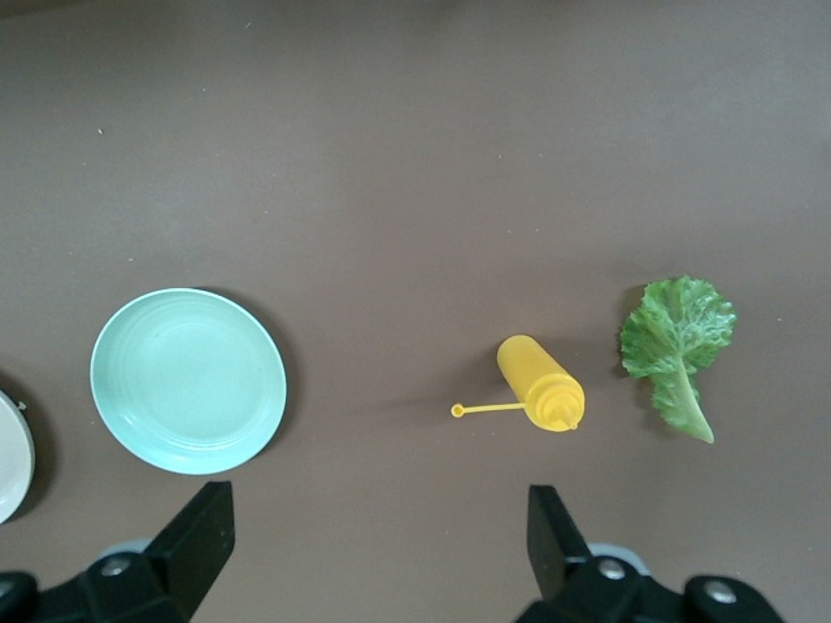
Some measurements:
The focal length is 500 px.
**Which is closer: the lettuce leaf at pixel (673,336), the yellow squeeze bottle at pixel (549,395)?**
The yellow squeeze bottle.

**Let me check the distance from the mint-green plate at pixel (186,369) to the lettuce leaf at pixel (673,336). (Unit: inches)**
19.9in.

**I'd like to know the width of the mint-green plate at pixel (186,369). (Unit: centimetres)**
19.7cm.

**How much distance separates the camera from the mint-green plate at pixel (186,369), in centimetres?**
52.6cm.

